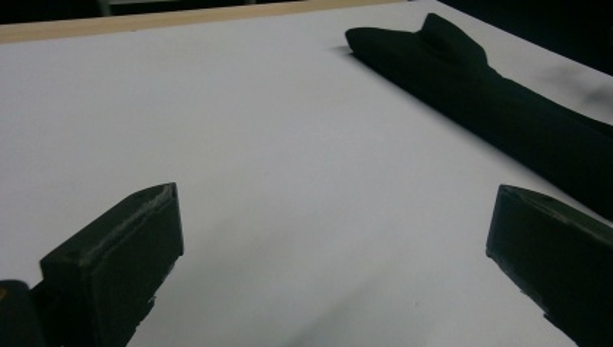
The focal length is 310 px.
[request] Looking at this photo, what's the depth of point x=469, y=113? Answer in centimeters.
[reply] That's 32 centimeters.
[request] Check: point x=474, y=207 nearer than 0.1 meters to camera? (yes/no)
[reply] no
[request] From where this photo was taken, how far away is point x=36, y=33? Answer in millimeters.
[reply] 346 millimeters or so.
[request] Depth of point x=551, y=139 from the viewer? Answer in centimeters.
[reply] Its depth is about 29 centimeters.
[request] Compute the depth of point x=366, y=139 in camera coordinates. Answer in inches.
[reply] The depth is 11 inches.
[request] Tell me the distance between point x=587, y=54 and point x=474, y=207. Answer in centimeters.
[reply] I'd say 52 centimeters.
